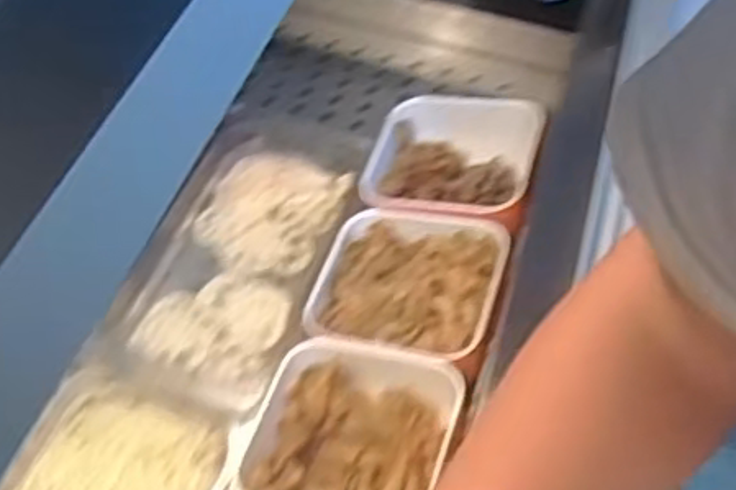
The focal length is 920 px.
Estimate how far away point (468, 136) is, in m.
0.856
